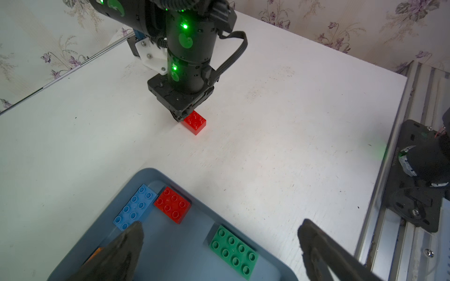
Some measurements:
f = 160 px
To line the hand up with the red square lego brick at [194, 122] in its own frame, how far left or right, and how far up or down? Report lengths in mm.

56 millimetres left, 29 millimetres down

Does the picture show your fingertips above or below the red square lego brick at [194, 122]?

Below

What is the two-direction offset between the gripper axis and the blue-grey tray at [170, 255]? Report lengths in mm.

78 millimetres left, 165 millimetres down

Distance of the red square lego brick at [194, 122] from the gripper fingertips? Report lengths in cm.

24.3 centimetres

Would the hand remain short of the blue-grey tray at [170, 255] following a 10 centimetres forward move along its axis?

No

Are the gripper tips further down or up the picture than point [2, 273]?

Up

